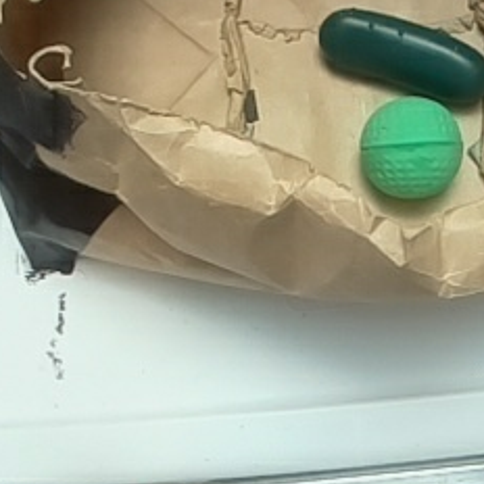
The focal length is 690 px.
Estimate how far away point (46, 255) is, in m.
0.296
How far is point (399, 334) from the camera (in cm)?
29.5
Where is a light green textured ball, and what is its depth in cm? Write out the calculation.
Pixel: (409, 140)
Opposite edges: (361, 148), (462, 148)
Span in the image = 462 - 361 = 101 px
Actual span ≈ 3.8 cm
Distance = focal length · actual span / span in the image = 690 · 3.8 / 101 = 26.0 cm
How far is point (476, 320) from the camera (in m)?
0.295
